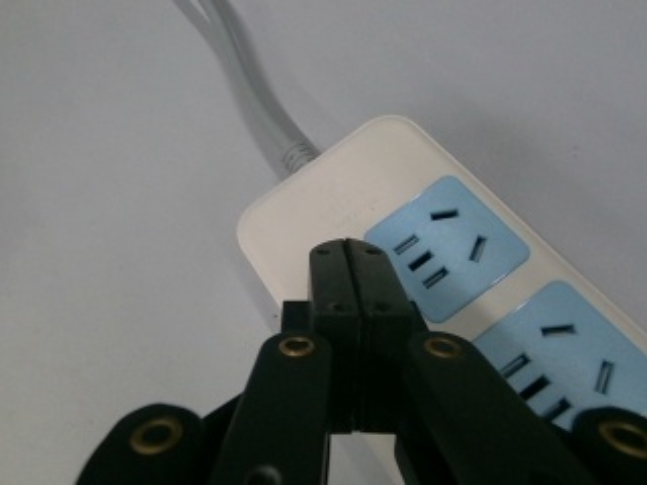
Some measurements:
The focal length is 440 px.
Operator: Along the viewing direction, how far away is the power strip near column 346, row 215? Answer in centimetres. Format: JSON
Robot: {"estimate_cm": 14}
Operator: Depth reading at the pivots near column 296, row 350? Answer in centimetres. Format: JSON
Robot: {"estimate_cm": 7}
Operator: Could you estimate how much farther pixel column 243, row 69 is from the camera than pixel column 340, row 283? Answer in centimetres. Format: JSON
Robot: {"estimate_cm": 13}
